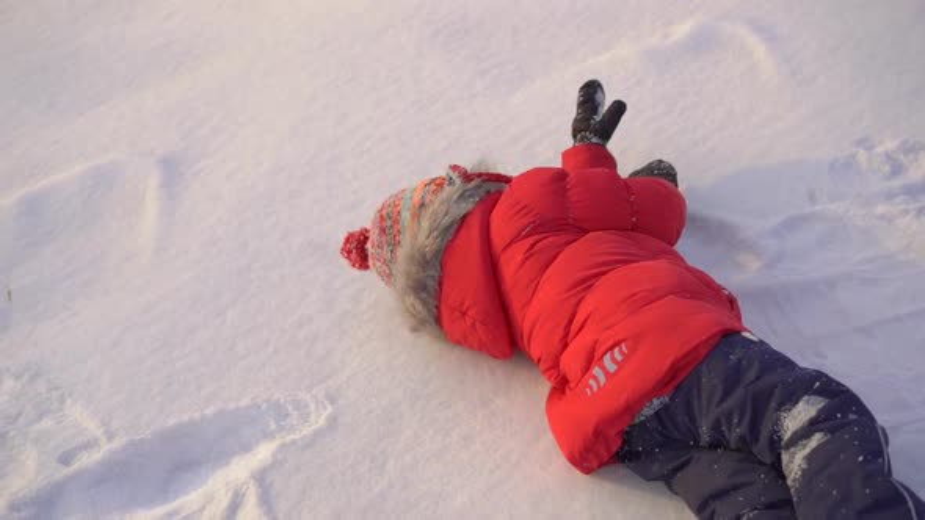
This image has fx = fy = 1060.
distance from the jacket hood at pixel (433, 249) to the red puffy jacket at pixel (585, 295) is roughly 0.25 m
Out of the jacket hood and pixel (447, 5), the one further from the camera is pixel (447, 5).
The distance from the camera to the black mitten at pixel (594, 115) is 1.92 m.
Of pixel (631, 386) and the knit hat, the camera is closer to pixel (631, 386).
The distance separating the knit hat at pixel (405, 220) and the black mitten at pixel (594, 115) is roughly 0.45 m.
